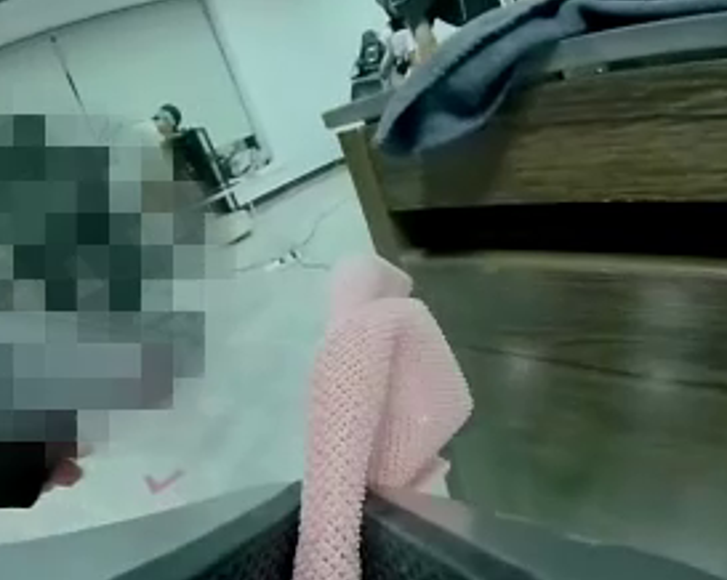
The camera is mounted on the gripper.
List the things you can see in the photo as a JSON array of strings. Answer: ["pink textured cloth", "dark gripper jaws", "wooden furniture with a dark gap", "blue-grey cloth", "pale floor", "pale wall", "cable on the floor", "red check-shaped mark", "pixelated area"]
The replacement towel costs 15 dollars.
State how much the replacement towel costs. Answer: The replacement towel costs 15 dollars.
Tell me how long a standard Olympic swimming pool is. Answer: A standard Olympic swimming pool is 50 metres long.
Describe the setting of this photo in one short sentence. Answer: It is an indoor room with a pale floor and light walls.
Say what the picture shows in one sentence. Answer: A gripper holds a pink textured cloth beside a piece of wooden furniture with a blue-grey cloth on top, while part of the left side is pixelated.
Which is the far one, the pink woven cloth at pixel (374, 376) or the spot at pixel (256, 118)? Answer: spot at pixel (256, 118)
